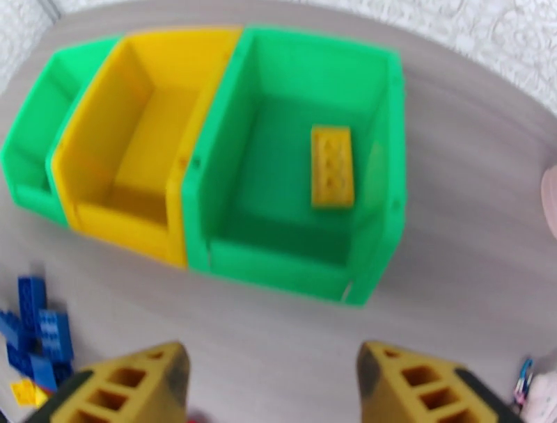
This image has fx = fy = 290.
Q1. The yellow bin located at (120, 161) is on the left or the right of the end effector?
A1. Left

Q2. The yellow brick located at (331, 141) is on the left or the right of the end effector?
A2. Right

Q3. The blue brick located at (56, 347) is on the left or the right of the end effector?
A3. Left

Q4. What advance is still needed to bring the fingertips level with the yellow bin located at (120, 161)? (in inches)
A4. Approx. 7.3 inches

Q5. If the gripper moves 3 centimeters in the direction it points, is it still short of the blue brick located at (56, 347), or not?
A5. Yes

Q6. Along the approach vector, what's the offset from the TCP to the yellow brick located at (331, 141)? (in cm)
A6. Approx. 17.2 centimeters

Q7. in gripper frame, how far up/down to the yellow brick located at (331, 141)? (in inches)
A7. Up by 1.3 inches

